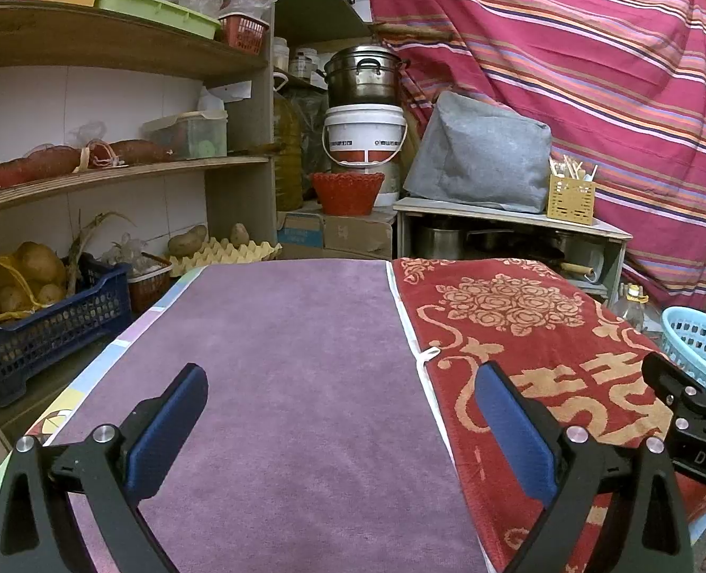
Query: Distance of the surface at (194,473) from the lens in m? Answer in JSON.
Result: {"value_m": 0.183}
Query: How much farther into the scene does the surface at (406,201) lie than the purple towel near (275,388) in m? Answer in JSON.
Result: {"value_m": 0.758}
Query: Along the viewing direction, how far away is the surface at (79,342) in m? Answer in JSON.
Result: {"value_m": 0.391}
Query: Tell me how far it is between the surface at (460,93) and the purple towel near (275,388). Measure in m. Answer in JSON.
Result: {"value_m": 1.233}
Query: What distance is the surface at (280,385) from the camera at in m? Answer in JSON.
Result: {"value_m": 0.287}
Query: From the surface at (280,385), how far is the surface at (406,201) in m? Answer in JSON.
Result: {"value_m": 0.873}
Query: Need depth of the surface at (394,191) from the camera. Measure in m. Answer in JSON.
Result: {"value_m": 1.153}
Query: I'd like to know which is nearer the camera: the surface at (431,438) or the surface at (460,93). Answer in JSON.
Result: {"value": "surface at (431,438)"}
